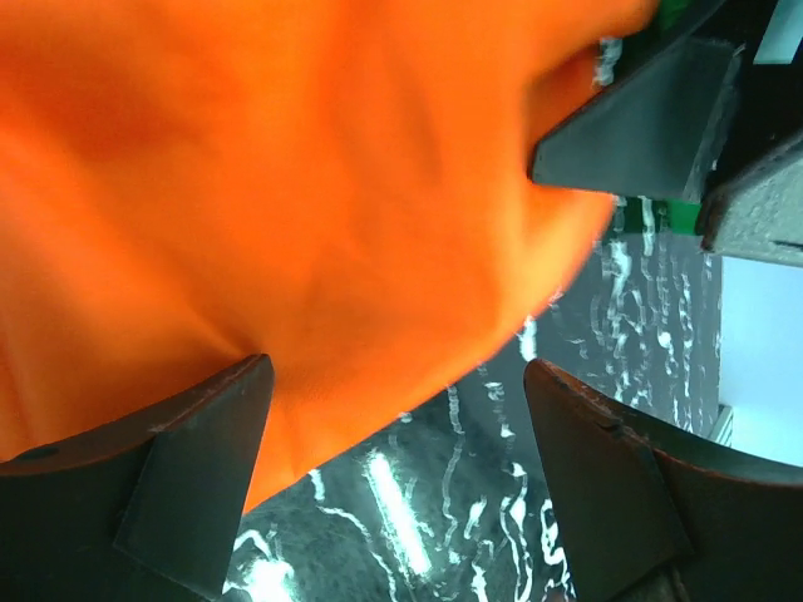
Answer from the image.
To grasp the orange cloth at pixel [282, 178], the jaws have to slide left.
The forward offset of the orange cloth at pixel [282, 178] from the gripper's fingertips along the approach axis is 2.4 cm.
